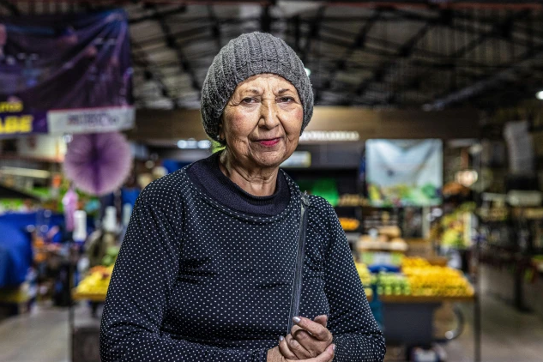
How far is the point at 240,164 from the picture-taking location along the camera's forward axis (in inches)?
60.3

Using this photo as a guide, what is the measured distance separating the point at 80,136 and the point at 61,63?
3.99 feet

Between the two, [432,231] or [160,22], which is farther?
[432,231]

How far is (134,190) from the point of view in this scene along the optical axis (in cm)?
1699

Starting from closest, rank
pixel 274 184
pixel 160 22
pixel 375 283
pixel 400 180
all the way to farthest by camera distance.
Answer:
1. pixel 274 184
2. pixel 375 283
3. pixel 400 180
4. pixel 160 22

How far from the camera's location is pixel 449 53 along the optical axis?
18.9 metres

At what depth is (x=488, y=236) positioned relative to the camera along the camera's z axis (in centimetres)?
1579

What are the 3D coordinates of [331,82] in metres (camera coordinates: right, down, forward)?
(2.22, -3.63, 27.27)

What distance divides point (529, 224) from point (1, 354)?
29.8 feet

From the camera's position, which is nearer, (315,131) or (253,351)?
(253,351)

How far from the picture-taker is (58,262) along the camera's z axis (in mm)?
12443

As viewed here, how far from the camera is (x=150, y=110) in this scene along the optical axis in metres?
8.12

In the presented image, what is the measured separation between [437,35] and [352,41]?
102 inches

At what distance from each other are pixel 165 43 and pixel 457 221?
9.47 metres

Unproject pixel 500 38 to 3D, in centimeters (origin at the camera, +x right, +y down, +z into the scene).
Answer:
(476, -297, 1547)

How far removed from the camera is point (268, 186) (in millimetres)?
1562

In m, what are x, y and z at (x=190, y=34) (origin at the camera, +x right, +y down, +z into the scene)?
(-1.96, -3.56, 17.83)

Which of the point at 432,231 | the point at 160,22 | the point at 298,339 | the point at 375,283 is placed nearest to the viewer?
the point at 298,339

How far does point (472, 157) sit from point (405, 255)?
16629mm

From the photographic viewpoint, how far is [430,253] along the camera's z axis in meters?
9.88

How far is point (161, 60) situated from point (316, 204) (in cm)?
1997

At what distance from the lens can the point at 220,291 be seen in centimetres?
141

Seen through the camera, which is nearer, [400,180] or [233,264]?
[233,264]
